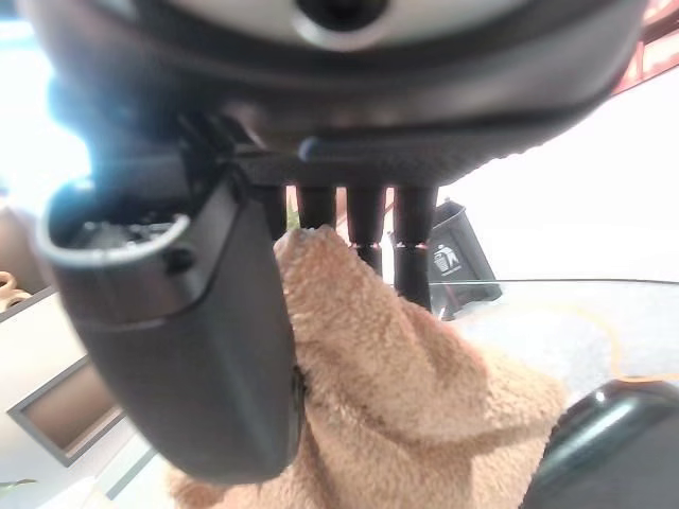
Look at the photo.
The surface at (474,492) — depth? Reply in plain English.
Answer: Relative to the camera, the surface at (474,492) sits at a depth of 0.082 m.
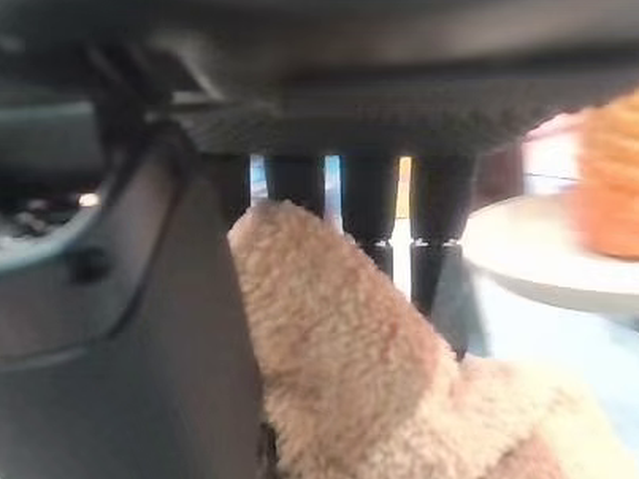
The surface at (127,148) — depth? Reply in plain English.
Answer: Relative to the camera, the surface at (127,148) sits at a depth of 0.049 m.
